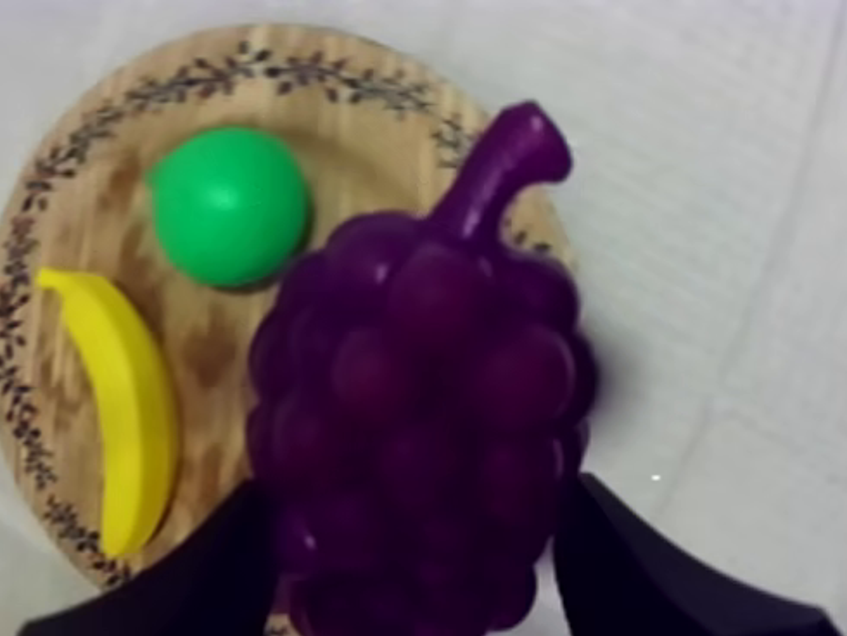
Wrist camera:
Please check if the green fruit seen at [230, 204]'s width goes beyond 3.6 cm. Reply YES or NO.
YES
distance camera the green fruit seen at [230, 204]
26 cm
